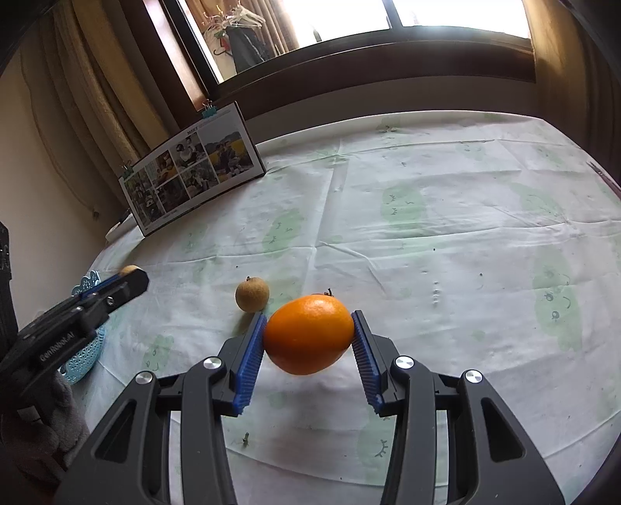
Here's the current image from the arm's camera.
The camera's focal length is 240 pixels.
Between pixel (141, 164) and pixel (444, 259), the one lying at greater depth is pixel (141, 164).
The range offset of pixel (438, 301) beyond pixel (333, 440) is 3 centimeters.
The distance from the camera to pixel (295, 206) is 27 centimeters.
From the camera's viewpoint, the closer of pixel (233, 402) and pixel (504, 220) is pixel (233, 402).
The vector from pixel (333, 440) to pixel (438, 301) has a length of 11 centimeters.
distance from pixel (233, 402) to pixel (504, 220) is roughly 23 centimeters
